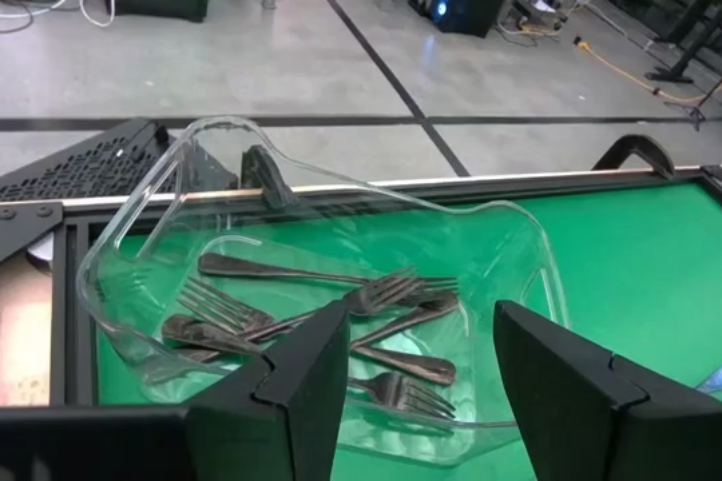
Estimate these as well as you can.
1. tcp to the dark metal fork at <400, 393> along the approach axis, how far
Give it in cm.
15.2
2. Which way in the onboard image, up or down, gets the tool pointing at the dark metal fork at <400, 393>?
down
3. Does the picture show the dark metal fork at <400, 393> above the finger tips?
no
